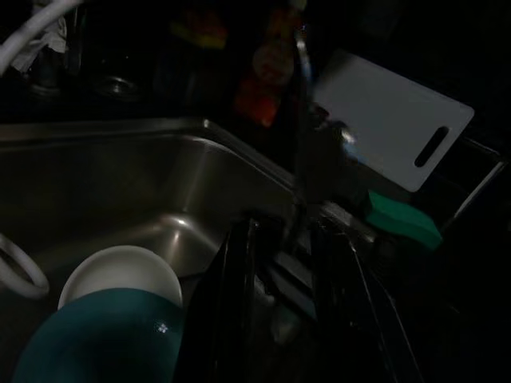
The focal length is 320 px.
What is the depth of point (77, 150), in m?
0.402
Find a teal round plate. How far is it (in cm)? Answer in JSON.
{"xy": [96, 336], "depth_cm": 36.1}
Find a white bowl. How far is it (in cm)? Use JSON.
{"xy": [120, 274], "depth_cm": 42.2}
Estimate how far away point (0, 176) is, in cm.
34.3
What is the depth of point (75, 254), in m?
0.452
